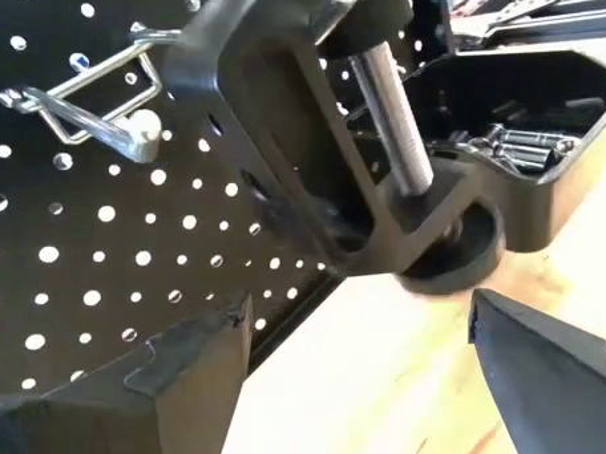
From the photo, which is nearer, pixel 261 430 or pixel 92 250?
pixel 92 250

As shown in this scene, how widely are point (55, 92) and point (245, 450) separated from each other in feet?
0.609

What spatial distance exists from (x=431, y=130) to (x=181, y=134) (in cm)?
15.2

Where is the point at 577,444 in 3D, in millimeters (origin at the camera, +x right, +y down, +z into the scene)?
(44, 35, 66)

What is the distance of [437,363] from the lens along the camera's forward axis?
0.214 meters

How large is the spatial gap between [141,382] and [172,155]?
0.138 meters

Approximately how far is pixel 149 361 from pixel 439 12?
26.2cm

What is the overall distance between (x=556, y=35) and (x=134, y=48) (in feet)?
1.513

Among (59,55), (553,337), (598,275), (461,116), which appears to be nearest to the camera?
(553,337)

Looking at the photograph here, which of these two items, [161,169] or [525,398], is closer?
[525,398]

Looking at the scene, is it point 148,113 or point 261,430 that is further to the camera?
point 261,430

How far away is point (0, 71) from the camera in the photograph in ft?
0.473

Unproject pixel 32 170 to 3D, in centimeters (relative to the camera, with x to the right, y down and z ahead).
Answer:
(-9.5, -2.0, 15.7)

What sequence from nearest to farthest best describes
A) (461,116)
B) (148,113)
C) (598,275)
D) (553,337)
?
(553,337), (148,113), (598,275), (461,116)

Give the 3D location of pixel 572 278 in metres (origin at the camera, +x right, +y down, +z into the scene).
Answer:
(0.143, 0.027, 0.219)

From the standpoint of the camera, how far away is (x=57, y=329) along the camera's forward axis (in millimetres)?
177

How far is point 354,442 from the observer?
201 millimetres

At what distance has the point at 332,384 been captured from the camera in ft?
0.759

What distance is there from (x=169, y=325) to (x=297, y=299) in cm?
7.5

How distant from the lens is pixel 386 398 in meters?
0.212

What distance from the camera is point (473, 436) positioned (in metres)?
0.180

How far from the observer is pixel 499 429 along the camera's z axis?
6.97 inches

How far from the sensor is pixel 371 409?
0.690 ft
